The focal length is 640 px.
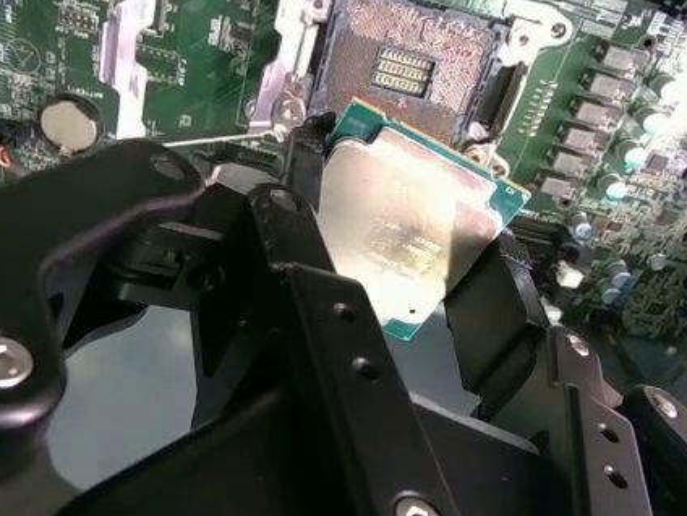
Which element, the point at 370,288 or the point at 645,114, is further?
the point at 645,114

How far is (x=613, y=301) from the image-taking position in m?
0.281

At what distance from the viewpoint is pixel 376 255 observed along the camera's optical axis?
5.93 inches

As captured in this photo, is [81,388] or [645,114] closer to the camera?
[81,388]

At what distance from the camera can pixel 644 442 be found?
0.111m

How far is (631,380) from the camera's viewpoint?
26.4 cm

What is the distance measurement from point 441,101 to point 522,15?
0.039 m

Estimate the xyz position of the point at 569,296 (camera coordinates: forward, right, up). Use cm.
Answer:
(26.2, 9.3, -1.6)

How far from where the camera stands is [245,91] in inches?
9.15

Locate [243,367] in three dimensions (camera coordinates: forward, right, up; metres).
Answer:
(0.096, -0.015, -0.016)

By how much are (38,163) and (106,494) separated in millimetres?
220

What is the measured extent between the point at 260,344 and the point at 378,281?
0.210 feet

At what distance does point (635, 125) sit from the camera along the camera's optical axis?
236 millimetres

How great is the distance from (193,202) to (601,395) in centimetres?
7.8

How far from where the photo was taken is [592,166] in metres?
0.246

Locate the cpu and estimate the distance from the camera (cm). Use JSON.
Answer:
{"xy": [420, 215], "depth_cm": 14.8}

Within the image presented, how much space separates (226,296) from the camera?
11.0cm

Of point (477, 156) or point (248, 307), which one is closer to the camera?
point (248, 307)

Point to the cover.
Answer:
(138, 44)
